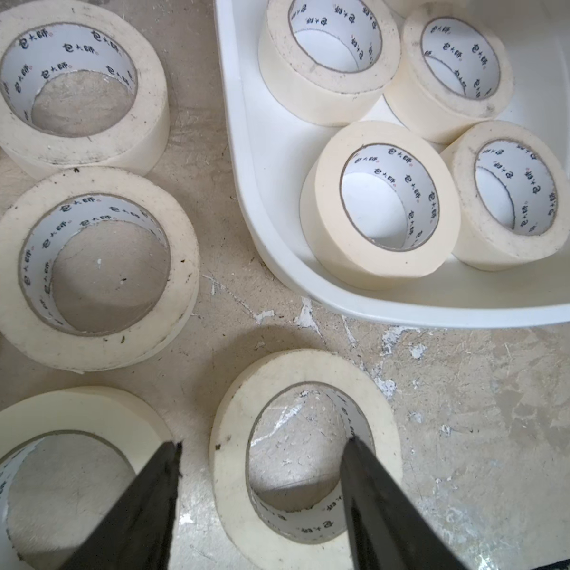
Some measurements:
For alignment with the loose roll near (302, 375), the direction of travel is right.
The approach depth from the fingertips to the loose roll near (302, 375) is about 3 in.
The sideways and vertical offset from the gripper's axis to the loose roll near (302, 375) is 1 in right and 2 in down.
